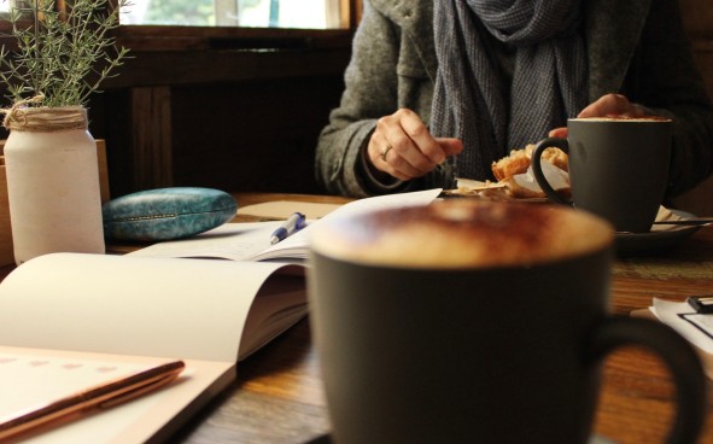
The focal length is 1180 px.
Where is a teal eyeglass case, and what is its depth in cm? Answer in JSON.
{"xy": [167, 214], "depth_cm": 120.0}
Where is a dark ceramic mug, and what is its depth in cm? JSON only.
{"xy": [614, 168], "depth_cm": 108.0}
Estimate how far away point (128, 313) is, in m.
0.882
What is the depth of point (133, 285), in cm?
90.8
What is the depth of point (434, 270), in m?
0.627
